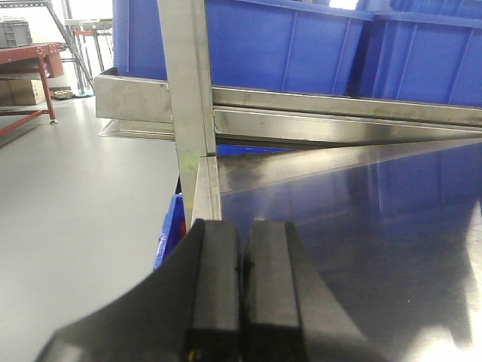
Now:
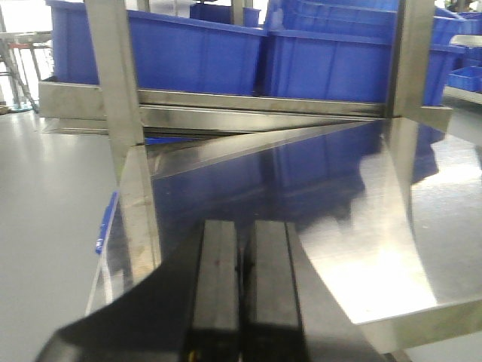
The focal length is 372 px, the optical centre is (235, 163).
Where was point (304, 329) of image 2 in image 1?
on the gripper
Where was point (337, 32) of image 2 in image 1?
[469, 16]
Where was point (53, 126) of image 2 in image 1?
[112, 127]
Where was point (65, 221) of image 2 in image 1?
[120, 214]
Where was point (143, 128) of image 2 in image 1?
[216, 135]
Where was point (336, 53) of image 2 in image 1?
[467, 44]
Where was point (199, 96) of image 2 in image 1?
[285, 96]
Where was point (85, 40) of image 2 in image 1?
[152, 25]
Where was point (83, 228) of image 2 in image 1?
[138, 223]
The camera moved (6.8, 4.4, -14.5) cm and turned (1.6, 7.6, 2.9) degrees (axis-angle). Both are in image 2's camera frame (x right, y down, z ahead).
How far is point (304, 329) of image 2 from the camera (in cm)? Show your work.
In image 1: it moves with the camera, so can't triangulate
Depth ≈ 6.9 cm
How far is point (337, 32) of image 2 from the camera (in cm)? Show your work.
In image 1: (469, 16)
Lens distortion: small
Without the rotation = (469, 16) rotated by (-1.6, -7.6, -2.9) degrees = (396, 28)
Disparity in x = 396 - 337 = 59 px
Pixels from centre = 396 - 235 = 161 px
Depth = (focal length × move right - pixels from centre × move ahead) / disparity = (372 × 6.8 - 161 × (-14.5)) / 59 = (2529.6 - (-2334.5)) / 59 = 4864.1 / 59 = 82.4 cm
